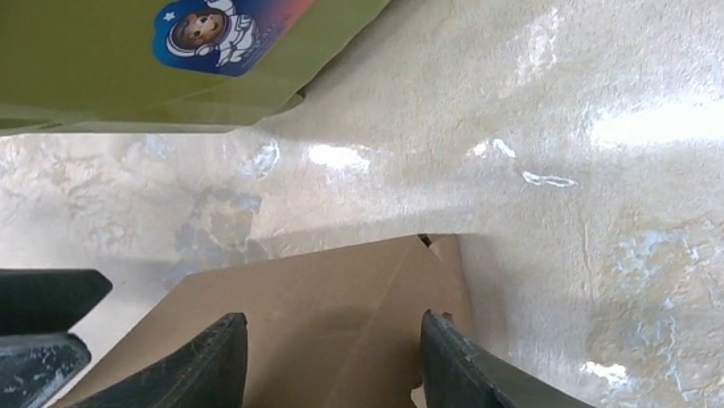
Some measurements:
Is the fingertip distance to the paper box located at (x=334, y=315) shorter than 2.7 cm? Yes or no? yes
